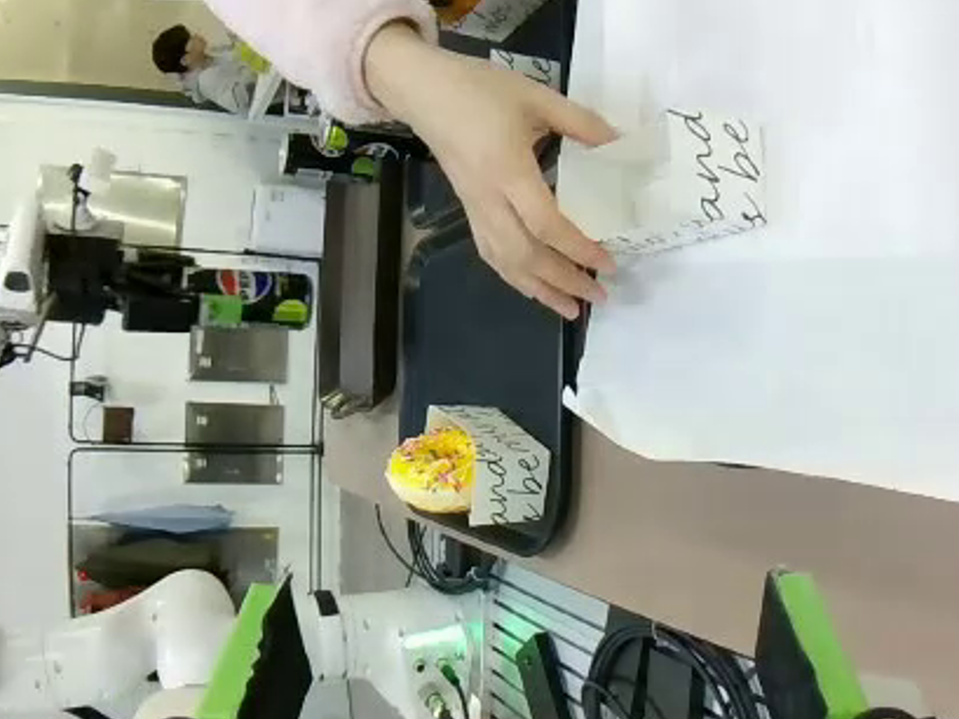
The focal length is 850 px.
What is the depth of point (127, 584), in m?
4.02
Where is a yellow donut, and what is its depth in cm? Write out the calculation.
Position in the image: (427, 471)
Edges: (430, 432), (430, 511)
Size in pixels = 511 − 432 = 79 px
Real size ≈ 5.7 cm
Depth = focal length × real size ÷ size in pixels = 850 × 5.7 ÷ 79 = 61.3 cm
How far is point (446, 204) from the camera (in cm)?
78.0
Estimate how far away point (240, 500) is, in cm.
424.3
